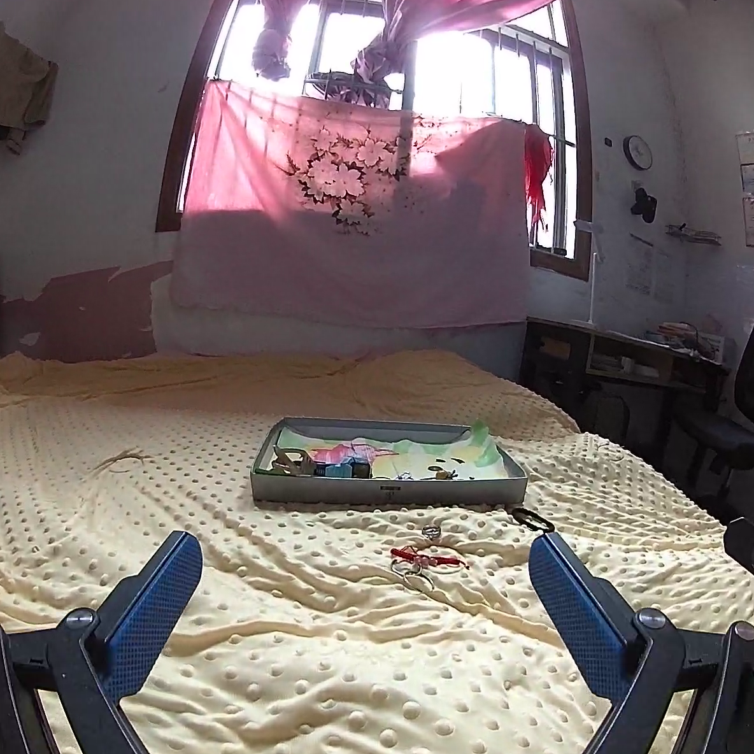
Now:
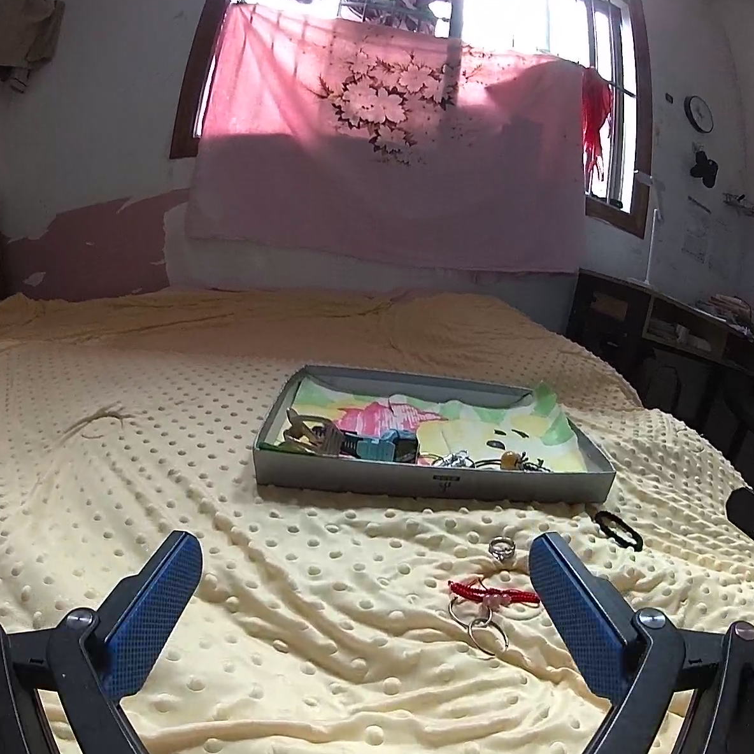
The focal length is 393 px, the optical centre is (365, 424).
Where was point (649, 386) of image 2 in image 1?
[597, 417]
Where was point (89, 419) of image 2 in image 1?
[114, 459]
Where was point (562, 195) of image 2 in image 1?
[507, 250]
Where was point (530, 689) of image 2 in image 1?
[451, 614]
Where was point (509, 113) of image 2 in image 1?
[456, 178]
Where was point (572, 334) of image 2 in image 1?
[523, 377]
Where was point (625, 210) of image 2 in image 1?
[569, 256]
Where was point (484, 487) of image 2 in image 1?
[420, 493]
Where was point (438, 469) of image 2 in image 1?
[384, 481]
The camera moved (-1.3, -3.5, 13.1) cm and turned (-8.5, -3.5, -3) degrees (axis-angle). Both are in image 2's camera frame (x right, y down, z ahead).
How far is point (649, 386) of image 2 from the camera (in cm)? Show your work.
Match in image 1: (597, 417)
Lens distortion: too large to triangulate
Depth by eye ~ 93.3 cm
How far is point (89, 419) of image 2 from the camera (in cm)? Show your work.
Match in image 1: (114, 459)
Lens distortion: too large to triangulate
Depth by eye ~ 37.1 cm
